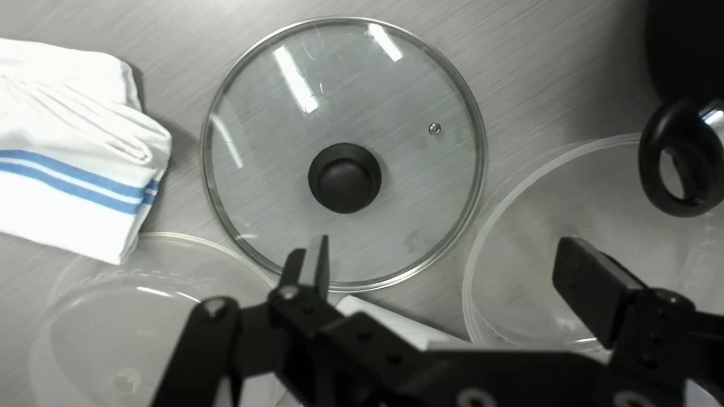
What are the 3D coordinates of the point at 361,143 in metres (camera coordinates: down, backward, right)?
(-0.053, -0.362, 0.000)

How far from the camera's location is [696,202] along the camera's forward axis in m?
0.271

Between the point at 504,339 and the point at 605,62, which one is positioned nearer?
the point at 605,62

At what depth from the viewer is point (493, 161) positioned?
0.370 m

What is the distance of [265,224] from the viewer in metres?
0.390

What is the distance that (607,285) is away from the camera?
128 millimetres

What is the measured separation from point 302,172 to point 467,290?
19.2cm

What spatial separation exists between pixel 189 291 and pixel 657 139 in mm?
373

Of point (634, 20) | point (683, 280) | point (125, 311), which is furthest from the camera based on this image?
point (683, 280)

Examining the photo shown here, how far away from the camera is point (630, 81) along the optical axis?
1.146ft

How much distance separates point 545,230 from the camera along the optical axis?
1.285ft

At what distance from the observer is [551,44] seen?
1.107 ft

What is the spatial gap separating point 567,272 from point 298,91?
0.261 m

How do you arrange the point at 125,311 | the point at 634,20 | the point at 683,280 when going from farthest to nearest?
the point at 683,280 > the point at 125,311 > the point at 634,20

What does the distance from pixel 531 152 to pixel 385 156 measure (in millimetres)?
130

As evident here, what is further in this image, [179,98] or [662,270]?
[662,270]

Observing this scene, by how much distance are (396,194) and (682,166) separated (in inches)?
8.21

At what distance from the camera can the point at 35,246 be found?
0.392m

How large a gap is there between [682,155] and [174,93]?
0.375 metres

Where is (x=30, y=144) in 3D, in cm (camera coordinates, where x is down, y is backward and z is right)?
(-4.8, -33.1, -26.4)

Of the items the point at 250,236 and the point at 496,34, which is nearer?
the point at 496,34

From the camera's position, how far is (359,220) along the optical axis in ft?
1.275

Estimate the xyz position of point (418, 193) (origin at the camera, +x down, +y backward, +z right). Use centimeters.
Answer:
(-1.1, -37.9, 5.1)
